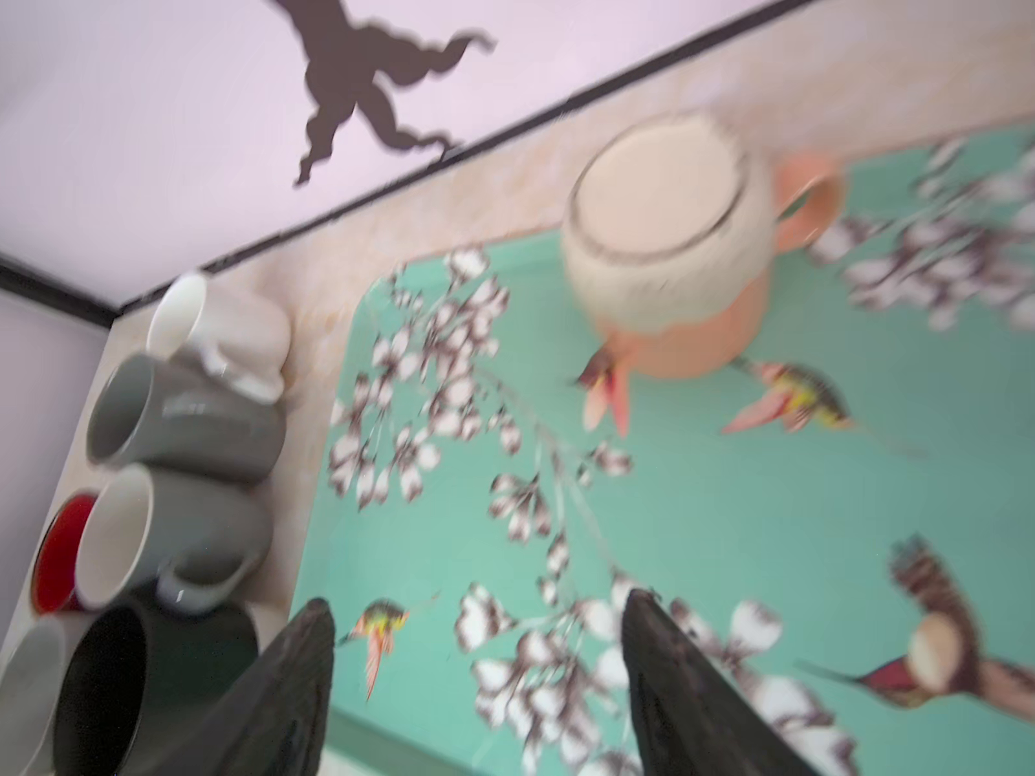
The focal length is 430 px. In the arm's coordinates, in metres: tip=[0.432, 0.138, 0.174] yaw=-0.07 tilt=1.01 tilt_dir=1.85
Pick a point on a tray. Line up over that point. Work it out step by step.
Tray: at (943, 305)
Spot straight below the gripper: (628, 613)
Error right in the image ≈ 0.158 m
Error up in the image ≈ 0.119 m
Image right, in the arm's axes = (cos(yaw), sin(yaw)) = (cos(-0.07), sin(-0.07)) = (0.998, -0.070)
Image up, in the arm's axes = (-sin(yaw), cos(yaw)) = (0.070, 0.998)
Move = error right × image right + error up × image up = 0.158 × (0.998, -0.070) + 0.119 × (0.070, 0.998) = (0.166, 0.108) m
New position = tip + move = (0.432, 0.138) + (0.166, 0.108) = (0.598, 0.246) m
Distance to move = √(0.166² + 0.108²) = 0.198 m
Lined up to begin with (within 0.02 m)? 0.198 ≥ 0.02, so no
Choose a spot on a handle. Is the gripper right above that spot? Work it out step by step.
Handle: at (262, 389)
Spot straight below the gripper: (628, 613)
Error right in the image ≈ -0.271 m
Error up in the image ≈ 0.154 m
Image right, in the arm's axes = (cos(yaw), sin(yaw)) = (cos(-0.07), sin(-0.07)) = (0.998, -0.070)
Image up, in the arm's axes = (-sin(yaw), cos(yaw)) = (0.070, 0.998)
Move = error right × image right + error up × image up = -0.271 × (0.998, -0.070) + 0.154 × (0.070, 0.998) = (-0.260, 0.173) m
New position = tip + move = (0.432, 0.138) + (-0.260, 0.173) = (0.172, 0.311) m
Distance to move = √((-0.260)² + 0.173²) = 0.312 m
Lined up (within 0.02 m)? 0.312 ≥ 0.02, so no
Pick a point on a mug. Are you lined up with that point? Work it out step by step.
Mug: at (167, 418)
Spot straight below the gripper: (628, 613)
Error right in the image ≈ -0.276 m
Error up in the image ≈ 0.110 m
Image right, in the arm's axes = (cos(yaw), sin(yaw)) = (cos(-0.07), sin(-0.07)) = (0.998, -0.070)
Image up, in the arm's axes = (-sin(yaw), cos(yaw)) = (0.070, 0.998)
Move = error right × image right + error up × image up = -0.276 × (0.998, -0.070) + 0.110 × (0.070, 0.998) = (-0.268, 0.129) m
New position = tip + move = (0.432, 0.138) + (-0.268, 0.129) = (0.164, 0.267) m
Distance to move = √((-0.268)² + 0.129²) = 0.297 m
Lined up (within 0.02 m)? 0.297 ≥ 0.02, so no
